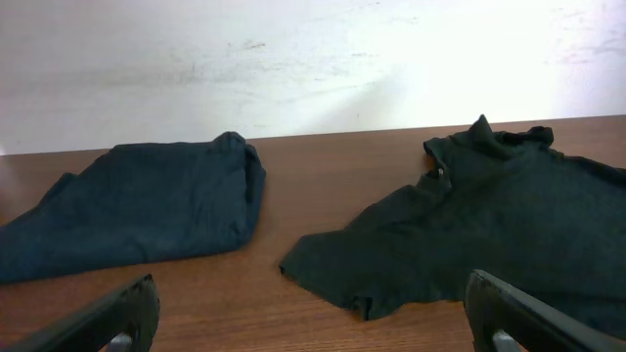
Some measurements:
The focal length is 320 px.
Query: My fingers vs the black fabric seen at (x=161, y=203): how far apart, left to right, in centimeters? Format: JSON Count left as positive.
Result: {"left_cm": 17.8}
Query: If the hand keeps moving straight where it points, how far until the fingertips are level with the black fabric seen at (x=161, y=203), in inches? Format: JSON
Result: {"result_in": 9.7}
